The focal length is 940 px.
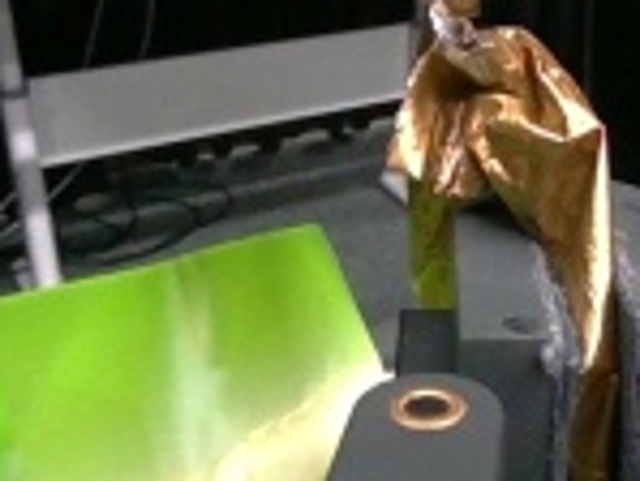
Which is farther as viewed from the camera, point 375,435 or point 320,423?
point 320,423

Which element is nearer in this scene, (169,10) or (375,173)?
(169,10)

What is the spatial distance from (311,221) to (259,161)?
0.931 ft

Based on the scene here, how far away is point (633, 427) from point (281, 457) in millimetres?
90

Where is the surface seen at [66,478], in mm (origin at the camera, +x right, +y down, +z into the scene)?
(-30, 29, 121)

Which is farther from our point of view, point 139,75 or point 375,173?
point 375,173

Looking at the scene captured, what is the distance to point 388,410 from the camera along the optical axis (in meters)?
0.07

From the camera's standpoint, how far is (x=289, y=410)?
0.543 ft

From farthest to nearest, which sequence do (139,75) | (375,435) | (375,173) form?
(375,173) → (139,75) → (375,435)

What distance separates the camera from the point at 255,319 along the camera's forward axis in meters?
0.16

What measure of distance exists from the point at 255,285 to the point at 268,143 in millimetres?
1948

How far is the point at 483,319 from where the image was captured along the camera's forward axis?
8.3 cm

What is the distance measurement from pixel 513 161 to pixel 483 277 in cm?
1.5

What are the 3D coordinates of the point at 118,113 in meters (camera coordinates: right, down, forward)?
(-0.325, -0.211, 1.609)

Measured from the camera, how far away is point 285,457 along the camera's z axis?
0.16 m

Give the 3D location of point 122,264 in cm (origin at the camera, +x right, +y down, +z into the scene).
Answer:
(-34.3, 4.1, 175.3)

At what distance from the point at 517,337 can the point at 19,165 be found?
151.3 centimetres

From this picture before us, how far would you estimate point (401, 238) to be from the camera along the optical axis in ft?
5.86

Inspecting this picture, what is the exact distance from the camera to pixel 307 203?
6.283 ft

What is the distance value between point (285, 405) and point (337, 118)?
1986 millimetres

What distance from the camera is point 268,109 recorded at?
1.71 m

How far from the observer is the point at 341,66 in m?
1.73

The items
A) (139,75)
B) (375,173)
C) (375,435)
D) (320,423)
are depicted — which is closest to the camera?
(375,435)
